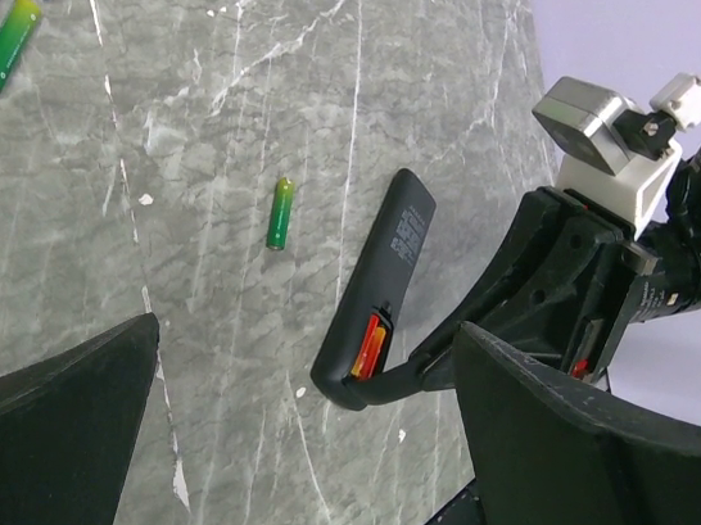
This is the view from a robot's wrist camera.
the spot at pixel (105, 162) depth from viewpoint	23cm
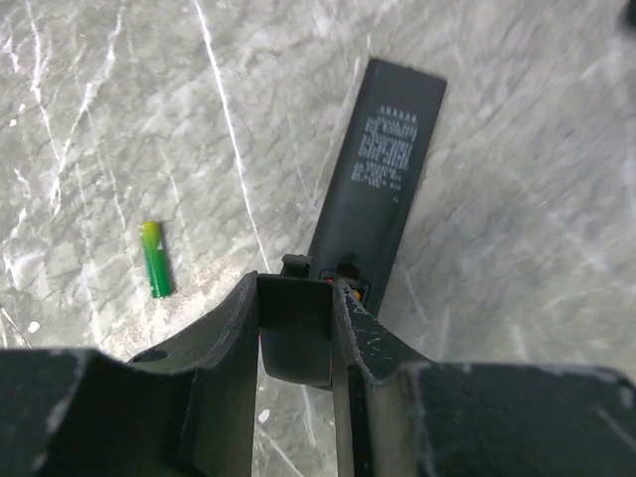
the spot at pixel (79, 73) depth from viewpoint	23cm
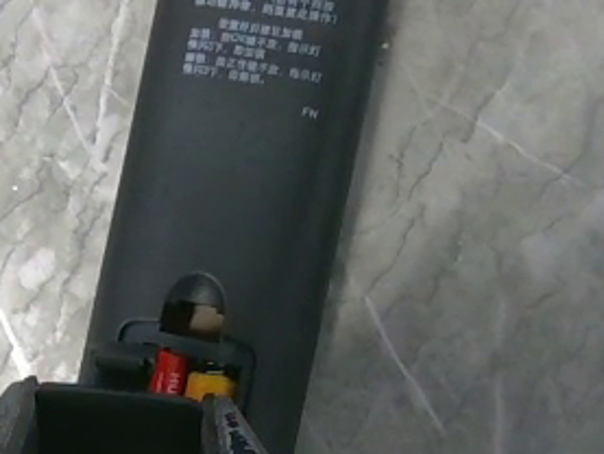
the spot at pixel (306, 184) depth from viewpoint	17cm
